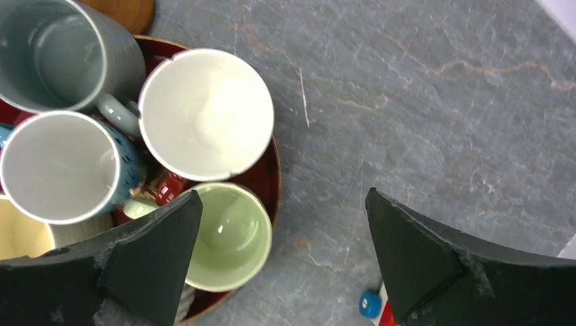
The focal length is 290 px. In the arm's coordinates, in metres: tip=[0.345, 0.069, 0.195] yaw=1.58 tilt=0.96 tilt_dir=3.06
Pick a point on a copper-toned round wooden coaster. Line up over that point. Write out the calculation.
Copper-toned round wooden coaster: at (130, 13)
Spot straight below the gripper: (263, 189)
Gap right in the picture: about -0.146 m
Gap up in the picture: about 0.190 m
Picture right, in the arm's axes = (cos(yaw), sin(yaw)) = (cos(1.58), sin(1.58)) = (-0.009, 1.000)
Picture up, in the arm's axes = (-sin(yaw), cos(yaw)) = (-1.000, -0.009)
Move = gap right * picture right + gap up * picture up = -0.146 * (-0.009, 1.000) + 0.190 * (-1.000, -0.009) = (-0.189, -0.148) m
Goal = tip + move = (0.345, 0.069) + (-0.189, -0.148) = (0.156, -0.079) m
Length of the move = sqrt((-0.189)^2 + (-0.148)^2) = 0.240 m
Lined up to begin with (within 0.02 m)? 0.240 >= 0.02, so no
